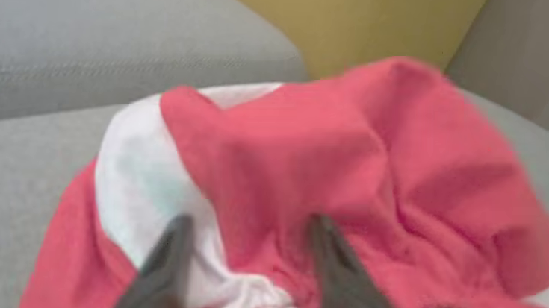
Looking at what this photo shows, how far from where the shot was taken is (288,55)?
56.3 cm

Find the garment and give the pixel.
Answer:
(339,159)

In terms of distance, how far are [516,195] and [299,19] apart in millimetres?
563

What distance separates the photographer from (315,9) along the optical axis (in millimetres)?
606

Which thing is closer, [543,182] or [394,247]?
[394,247]

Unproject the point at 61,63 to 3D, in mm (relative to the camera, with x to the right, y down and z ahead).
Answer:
(-205, -88, 347)

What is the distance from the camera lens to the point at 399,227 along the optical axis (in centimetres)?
11.4

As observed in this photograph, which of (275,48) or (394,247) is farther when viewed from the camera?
(275,48)

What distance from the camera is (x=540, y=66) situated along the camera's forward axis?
0.678 m

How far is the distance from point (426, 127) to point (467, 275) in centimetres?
5.0

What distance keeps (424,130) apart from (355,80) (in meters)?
0.029

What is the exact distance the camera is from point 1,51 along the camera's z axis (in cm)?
32.1

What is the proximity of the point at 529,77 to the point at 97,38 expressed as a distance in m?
0.710

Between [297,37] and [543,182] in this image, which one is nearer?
[543,182]

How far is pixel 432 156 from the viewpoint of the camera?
0.407 ft

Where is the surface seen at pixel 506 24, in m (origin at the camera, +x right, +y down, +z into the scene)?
(0.415, -0.230, 0.701)

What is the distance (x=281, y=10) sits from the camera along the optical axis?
2.150 feet

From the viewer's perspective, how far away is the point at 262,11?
0.689 m
